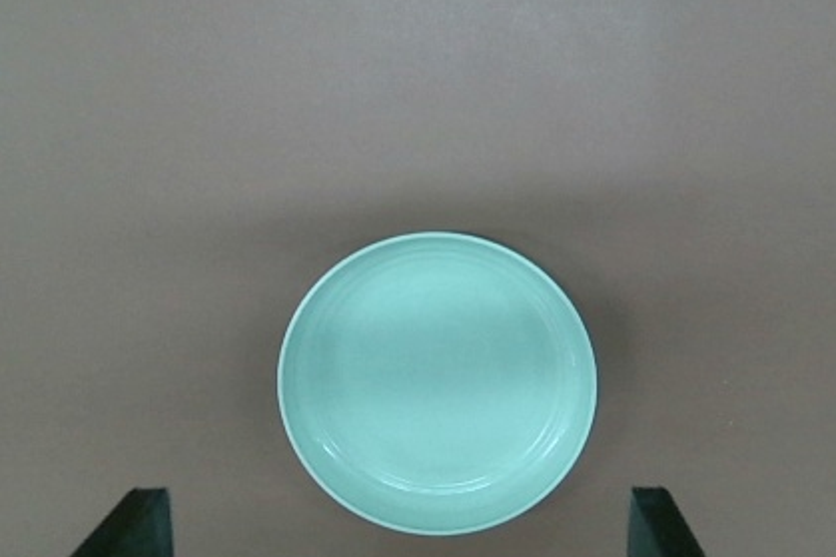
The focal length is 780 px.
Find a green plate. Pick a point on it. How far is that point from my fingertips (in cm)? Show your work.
Where the fingertips would meet: at (402, 504), depth ≈ 16.4 cm
Green plate: at (437, 372), depth ≈ 49.9 cm
Forward = object depth - fingertip depth = 49.9 - 16.4 = 33.5 cm
Right of the fingertips ≈ 0.2 cm
Down from the fingertips ≈ 4.1 cm
Straight-line distance = √(forward² + right² + down²) = √(33.5² + 0.2² + 4.1²) = 33.8 cm
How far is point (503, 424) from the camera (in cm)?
50.3
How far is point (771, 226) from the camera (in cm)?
48.6
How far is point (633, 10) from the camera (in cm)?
46.7
